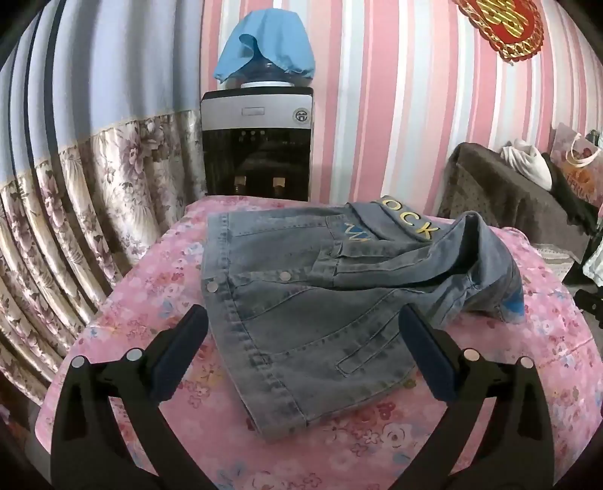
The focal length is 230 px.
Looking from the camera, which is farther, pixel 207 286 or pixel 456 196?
pixel 456 196

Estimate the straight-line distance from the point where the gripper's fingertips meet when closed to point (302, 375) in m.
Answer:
0.127

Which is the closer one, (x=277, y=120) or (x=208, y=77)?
(x=277, y=120)

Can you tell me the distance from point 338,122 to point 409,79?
37.5cm

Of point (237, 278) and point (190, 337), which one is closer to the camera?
point (190, 337)

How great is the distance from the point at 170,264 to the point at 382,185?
36.50 inches

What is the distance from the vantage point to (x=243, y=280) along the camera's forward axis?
31.9cm

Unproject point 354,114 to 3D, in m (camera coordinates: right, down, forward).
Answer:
(0.220, -0.524, 0.841)

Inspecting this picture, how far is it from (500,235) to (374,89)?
0.715 meters

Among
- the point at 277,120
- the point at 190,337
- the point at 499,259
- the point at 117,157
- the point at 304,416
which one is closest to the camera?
the point at 190,337

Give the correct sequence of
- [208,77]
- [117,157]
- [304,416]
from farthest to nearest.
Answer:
1. [208,77]
2. [117,157]
3. [304,416]

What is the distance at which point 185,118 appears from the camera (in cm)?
78.5

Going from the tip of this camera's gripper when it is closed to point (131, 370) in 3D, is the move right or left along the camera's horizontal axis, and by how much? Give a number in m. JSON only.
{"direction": "left", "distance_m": 0.056}

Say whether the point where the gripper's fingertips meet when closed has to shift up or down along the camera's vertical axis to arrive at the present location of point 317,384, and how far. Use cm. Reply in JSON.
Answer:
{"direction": "down", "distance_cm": 10.4}

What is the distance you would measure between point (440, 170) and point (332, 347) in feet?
3.318

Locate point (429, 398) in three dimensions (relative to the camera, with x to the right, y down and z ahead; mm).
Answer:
(142, 173, 185)

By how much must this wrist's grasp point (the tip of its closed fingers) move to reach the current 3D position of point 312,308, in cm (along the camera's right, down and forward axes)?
(1.5, 5.0, 16.0)

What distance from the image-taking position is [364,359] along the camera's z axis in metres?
0.228

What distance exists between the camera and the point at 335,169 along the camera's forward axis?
990mm

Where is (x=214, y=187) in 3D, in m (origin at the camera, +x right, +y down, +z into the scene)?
(-0.300, -0.187, 0.754)

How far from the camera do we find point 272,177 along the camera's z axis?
0.757 m

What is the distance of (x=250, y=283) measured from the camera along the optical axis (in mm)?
313

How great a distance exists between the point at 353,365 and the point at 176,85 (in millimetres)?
1037

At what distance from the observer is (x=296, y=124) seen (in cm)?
60.8

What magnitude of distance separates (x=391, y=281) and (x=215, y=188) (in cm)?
67.0

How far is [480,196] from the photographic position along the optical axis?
2.197 ft

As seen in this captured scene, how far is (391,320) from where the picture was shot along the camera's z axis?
262 millimetres
